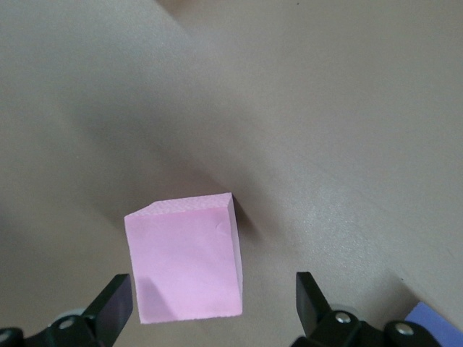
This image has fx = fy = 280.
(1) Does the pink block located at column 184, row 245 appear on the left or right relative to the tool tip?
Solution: left
